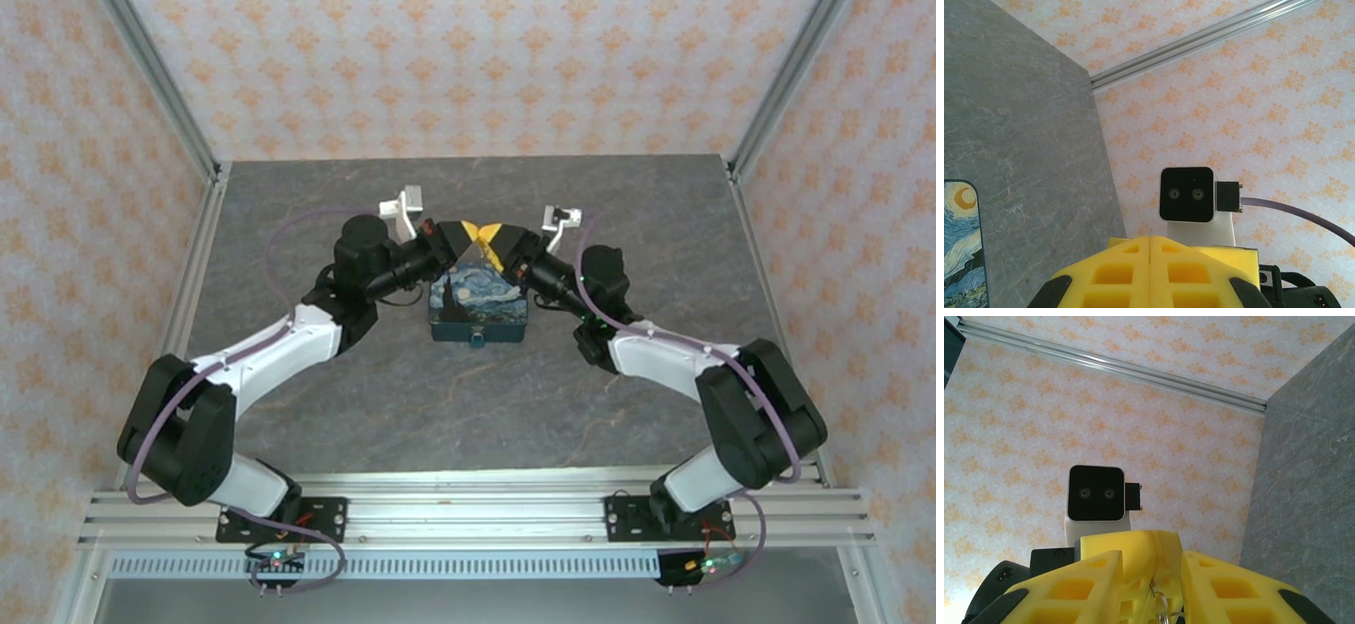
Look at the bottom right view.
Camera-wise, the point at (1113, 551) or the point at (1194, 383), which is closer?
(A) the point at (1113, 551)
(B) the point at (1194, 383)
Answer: A
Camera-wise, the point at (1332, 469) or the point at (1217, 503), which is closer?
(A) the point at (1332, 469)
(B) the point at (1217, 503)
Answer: A
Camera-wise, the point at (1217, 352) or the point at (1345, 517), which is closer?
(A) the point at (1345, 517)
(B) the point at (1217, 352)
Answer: A
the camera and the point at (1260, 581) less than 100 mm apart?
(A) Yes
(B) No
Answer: A
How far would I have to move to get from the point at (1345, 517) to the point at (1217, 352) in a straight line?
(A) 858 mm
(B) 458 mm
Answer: B
